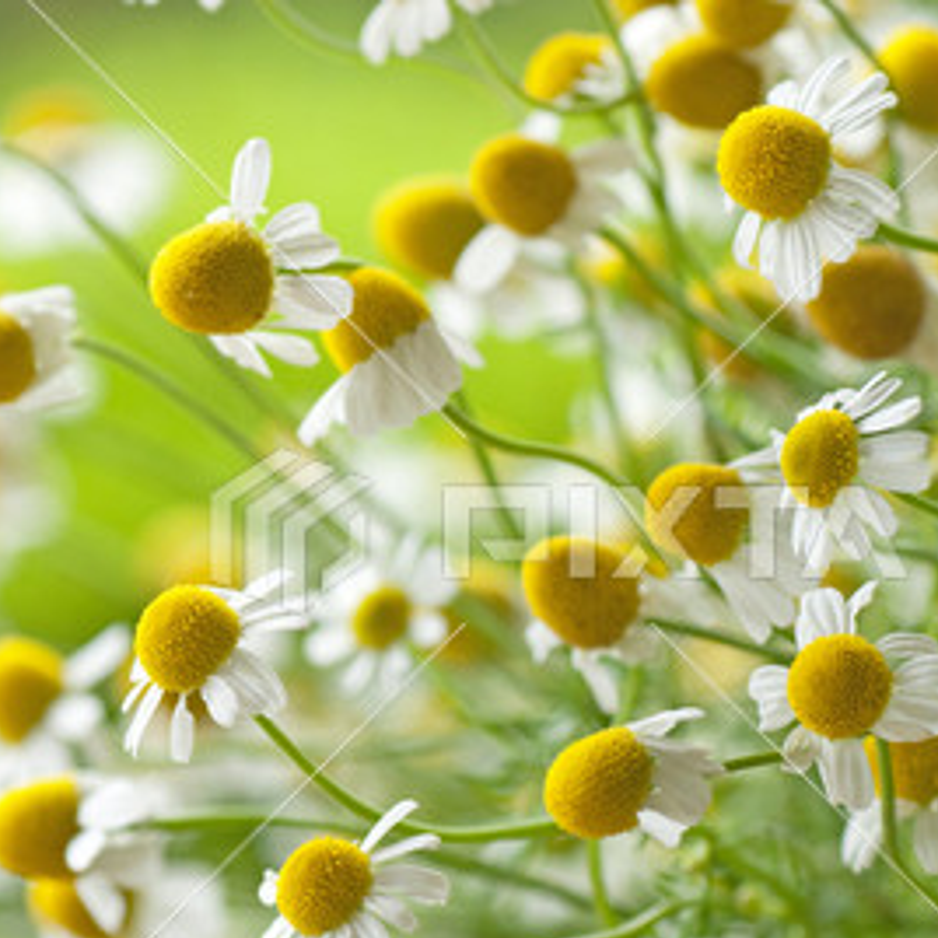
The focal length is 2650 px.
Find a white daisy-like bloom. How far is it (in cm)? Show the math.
Location: (803, 176)
Edge pixels: (778, 292), (831, 61)
Size in pixels = √((831 - 778)² + (292 - 61)²) = 237 px
Actual size ≈ 1.6 cm
Distance = focal length · actual size / size in pixels = 2650 · 1.6 / 237 = 17.9 cm
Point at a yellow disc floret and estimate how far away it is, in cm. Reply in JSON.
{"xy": [582, 589], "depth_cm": 18.8}
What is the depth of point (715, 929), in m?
0.21
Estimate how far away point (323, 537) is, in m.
0.22
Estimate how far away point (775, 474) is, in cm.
17.9
